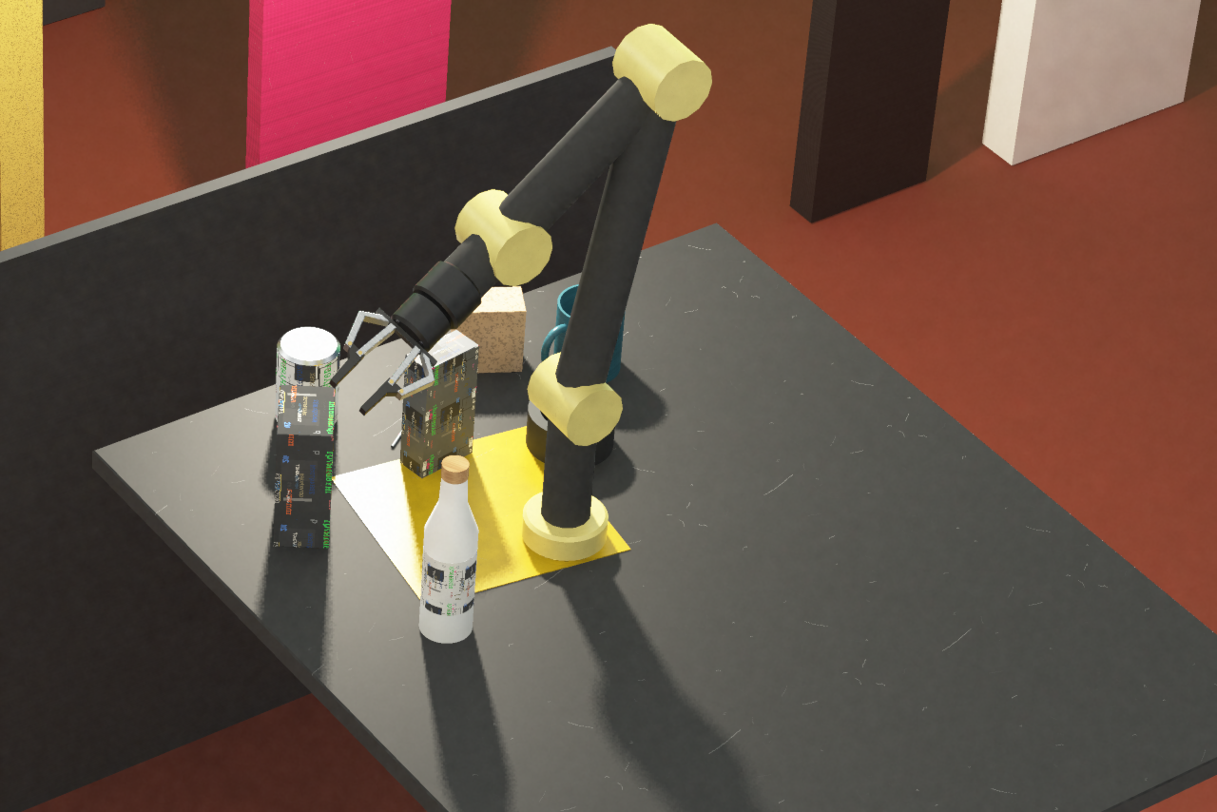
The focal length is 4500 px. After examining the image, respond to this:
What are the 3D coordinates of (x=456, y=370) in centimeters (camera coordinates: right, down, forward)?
(-17.5, -4.1, 519.6)

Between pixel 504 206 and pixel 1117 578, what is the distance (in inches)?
34.02

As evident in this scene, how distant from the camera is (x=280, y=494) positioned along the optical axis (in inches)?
200.45

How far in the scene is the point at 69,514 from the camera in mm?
5638

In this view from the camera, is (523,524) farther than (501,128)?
No

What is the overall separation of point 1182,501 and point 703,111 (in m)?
1.181

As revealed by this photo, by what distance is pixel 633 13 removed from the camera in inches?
296.80

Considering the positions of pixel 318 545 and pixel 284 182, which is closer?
pixel 318 545

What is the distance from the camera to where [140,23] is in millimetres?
7411

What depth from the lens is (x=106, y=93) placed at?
7.238 meters

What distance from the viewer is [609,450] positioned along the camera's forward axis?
5.308 metres

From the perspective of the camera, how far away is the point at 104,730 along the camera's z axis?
5894 mm

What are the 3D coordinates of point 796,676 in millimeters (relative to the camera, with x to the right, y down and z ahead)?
(209, 301, 5018)

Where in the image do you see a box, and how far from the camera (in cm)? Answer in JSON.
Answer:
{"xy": [498, 330], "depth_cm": 539.0}

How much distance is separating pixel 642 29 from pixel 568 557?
2.140 feet

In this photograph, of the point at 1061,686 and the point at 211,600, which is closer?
the point at 1061,686

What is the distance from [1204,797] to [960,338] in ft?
3.457

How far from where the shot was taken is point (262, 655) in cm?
600.5
